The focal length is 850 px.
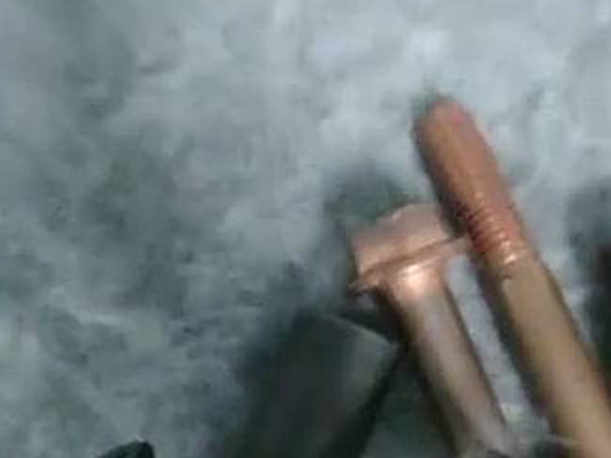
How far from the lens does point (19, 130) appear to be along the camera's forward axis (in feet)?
0.484

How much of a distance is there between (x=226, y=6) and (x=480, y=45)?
43 millimetres

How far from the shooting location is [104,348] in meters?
0.138

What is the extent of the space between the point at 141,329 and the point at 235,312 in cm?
1.6

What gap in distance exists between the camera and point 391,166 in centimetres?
14.2

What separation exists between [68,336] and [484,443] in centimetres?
6.9

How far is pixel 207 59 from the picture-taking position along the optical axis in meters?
0.148

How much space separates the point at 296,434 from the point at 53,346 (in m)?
0.046

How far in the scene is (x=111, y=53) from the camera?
5.88 inches

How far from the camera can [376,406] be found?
0.125 metres

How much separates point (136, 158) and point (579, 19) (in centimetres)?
7.5

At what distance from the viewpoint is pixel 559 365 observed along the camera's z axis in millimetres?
125

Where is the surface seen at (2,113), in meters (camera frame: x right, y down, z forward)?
(-0.053, -0.021, 0.148)

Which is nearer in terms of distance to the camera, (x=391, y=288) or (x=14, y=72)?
(x=391, y=288)

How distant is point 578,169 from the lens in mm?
140

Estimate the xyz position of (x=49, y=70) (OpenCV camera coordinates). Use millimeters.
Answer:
(-45, -28, 150)

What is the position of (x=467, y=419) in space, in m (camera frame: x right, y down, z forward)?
(0.024, 0.029, 0.129)

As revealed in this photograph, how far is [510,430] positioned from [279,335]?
0.038 metres

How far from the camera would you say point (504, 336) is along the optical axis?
134 millimetres
